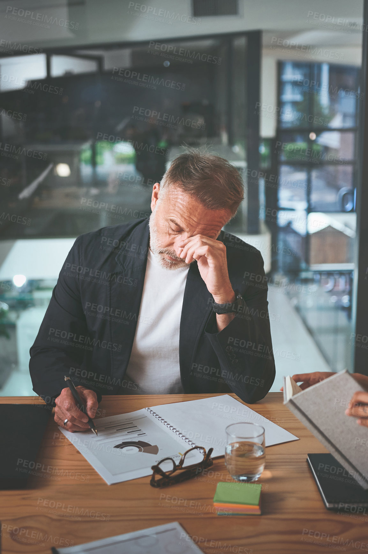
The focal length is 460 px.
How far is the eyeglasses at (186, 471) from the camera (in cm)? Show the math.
Edge pixels: (150, 481), (211, 458)
Real size: about 12.6 cm
Size in pixels = sqrt((211 - 150)^2 + (481 - 458)^2) = 65 px
Depth = focal length * real size / size in pixels = 460 * 12.6 / 65 = 89.2 cm
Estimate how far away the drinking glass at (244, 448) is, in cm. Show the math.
Edge pixels: (244, 422), (244, 481)
Real size: about 11.1 cm
Size in pixels = 481 - 422 = 59 px
Depth = focal length * real size / size in pixels = 460 * 11.1 / 59 = 86.5 cm
